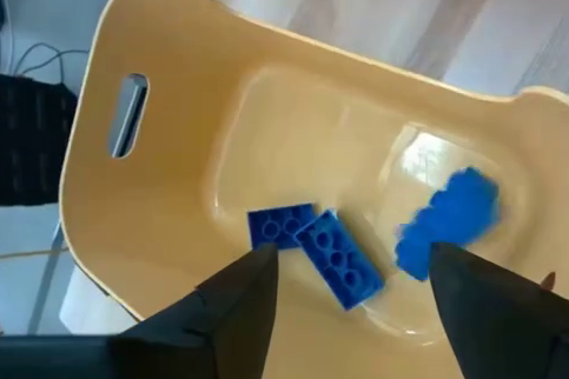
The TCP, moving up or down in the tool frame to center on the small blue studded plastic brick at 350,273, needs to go 9 cm down.
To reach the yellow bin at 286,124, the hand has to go left.
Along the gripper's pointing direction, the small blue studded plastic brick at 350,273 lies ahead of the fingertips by 13 cm.
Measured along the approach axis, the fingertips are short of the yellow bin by 21 cm.
